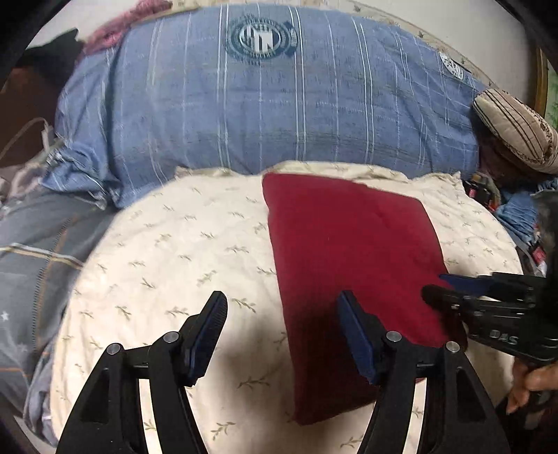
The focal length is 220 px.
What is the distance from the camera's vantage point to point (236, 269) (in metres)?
0.237

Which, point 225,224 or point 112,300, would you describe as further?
point 225,224

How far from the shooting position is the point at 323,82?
1.166 ft

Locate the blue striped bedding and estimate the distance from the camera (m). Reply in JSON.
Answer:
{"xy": [314, 115], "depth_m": 0.382}

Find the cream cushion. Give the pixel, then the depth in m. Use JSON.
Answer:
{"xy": [167, 251], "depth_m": 0.257}

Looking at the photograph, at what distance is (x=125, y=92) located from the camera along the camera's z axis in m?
0.294

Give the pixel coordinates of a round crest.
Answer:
(260, 37)

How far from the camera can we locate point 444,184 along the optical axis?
1.425 feet

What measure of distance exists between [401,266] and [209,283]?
0.194 m

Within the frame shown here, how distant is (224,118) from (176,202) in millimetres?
184

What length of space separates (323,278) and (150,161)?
0.410m

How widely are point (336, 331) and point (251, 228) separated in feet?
0.639

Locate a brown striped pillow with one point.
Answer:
(520, 131)

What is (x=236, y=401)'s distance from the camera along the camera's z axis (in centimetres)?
13.6

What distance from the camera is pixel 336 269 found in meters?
0.162

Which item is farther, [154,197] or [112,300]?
[154,197]

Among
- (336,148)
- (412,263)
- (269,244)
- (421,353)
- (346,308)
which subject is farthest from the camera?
(336,148)

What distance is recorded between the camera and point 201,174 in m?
0.387

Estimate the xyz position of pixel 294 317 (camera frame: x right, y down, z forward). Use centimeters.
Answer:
(0.9, 5.7, 14.7)

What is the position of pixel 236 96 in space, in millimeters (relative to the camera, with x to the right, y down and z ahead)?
(-86, -275, 348)

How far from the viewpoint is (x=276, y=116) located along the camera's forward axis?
14.73 inches
